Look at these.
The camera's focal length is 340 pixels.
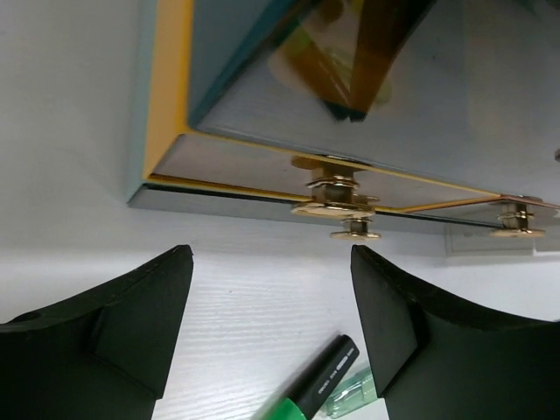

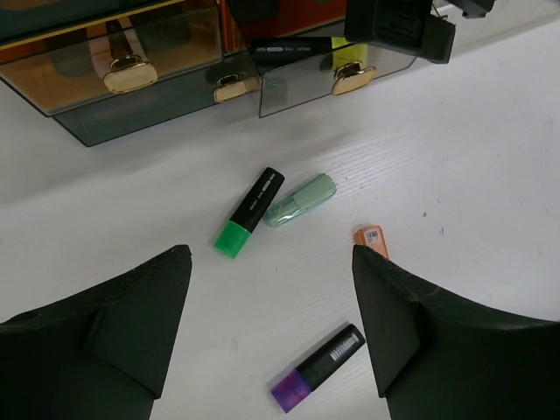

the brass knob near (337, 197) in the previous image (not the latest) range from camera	150 millimeters.
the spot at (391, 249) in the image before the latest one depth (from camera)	344 millimeters.
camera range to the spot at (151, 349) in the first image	104 millimeters.
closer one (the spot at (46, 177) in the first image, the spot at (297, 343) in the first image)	The spot at (46, 177) in the first image.
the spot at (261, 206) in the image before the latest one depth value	221 millimeters.
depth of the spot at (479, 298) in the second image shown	373 millimeters.
